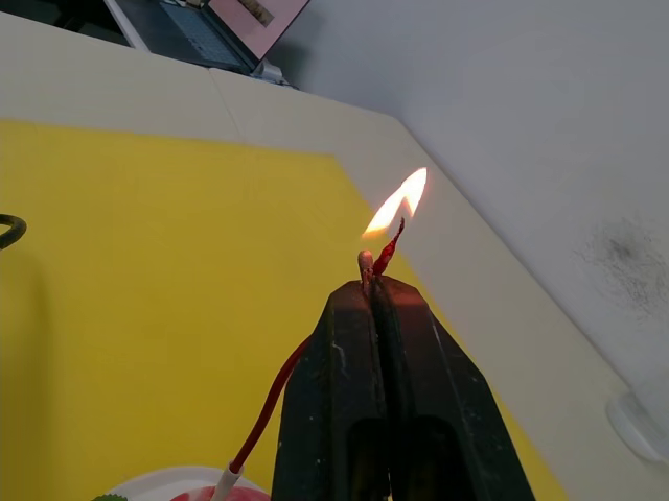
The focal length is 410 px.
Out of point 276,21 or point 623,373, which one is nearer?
point 623,373

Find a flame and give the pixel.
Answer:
(397,199)

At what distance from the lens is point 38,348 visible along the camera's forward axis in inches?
8.12

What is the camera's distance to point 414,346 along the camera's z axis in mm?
69

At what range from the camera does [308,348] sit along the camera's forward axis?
0.233ft

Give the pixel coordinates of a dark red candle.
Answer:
[274,396]

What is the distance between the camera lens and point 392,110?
33.21 inches

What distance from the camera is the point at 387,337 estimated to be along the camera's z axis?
7.5cm

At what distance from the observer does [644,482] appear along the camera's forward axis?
1.328 ft

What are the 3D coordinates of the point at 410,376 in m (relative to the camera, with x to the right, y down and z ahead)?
(0.012, 0.020, 0.064)

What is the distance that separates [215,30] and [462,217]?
0.834m

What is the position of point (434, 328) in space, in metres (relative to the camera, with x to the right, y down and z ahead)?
(0.018, 0.014, 0.073)

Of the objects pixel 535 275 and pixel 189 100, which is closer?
pixel 189 100

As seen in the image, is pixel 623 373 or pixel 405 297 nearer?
pixel 405 297

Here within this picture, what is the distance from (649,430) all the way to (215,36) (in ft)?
3.741

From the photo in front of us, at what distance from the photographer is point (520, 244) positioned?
25.36 inches

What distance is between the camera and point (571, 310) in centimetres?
58.6

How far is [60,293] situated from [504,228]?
2.016 ft

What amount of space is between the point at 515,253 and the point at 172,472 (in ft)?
1.953

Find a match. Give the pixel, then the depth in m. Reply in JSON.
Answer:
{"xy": [364, 258], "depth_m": 0.110}
